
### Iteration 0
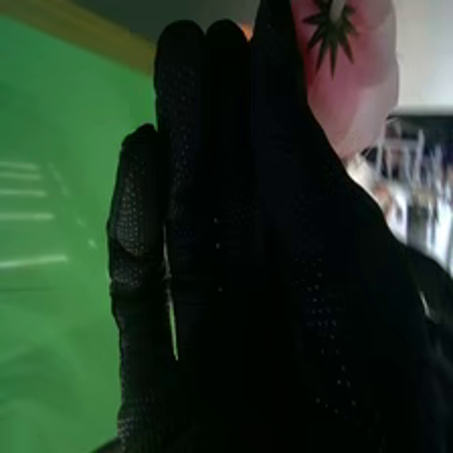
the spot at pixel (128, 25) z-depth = 0.238 metres
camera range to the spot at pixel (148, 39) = 0.253 metres
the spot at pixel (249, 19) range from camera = 0.191 metres

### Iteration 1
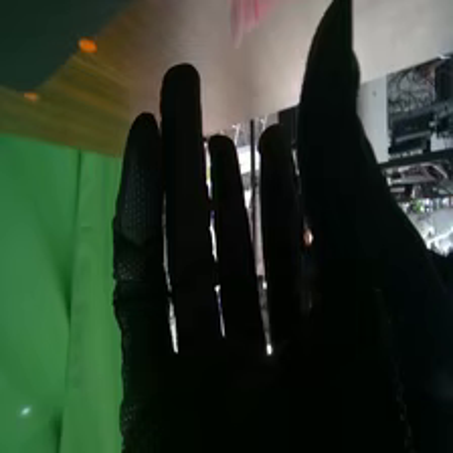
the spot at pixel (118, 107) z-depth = 0.301 metres
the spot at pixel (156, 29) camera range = 0.199 metres

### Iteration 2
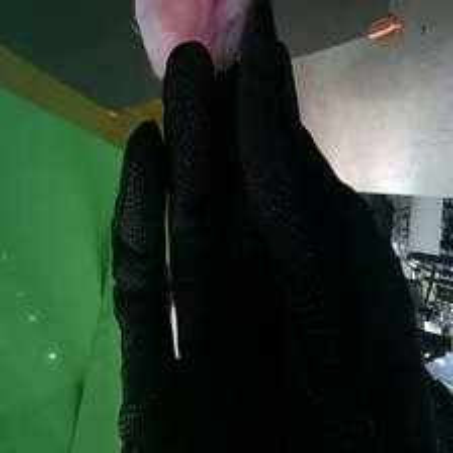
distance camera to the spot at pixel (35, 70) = 0.238 metres
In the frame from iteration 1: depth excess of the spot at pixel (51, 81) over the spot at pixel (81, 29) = 0.051 metres
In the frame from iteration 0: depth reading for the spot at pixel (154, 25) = 0.230 metres
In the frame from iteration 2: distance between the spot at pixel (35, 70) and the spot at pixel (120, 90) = 0.090 metres
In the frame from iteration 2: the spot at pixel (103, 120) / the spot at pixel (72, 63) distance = 0.095 metres
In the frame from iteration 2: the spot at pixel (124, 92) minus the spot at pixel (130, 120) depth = -0.056 metres
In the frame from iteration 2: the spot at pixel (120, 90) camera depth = 0.238 metres
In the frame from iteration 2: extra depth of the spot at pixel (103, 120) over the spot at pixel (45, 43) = 0.110 metres
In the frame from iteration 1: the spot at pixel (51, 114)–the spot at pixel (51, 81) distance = 0.070 metres
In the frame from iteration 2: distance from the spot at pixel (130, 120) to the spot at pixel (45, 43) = 0.102 metres
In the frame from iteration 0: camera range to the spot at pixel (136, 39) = 0.259 metres
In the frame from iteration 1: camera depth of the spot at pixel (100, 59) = 0.220 metres
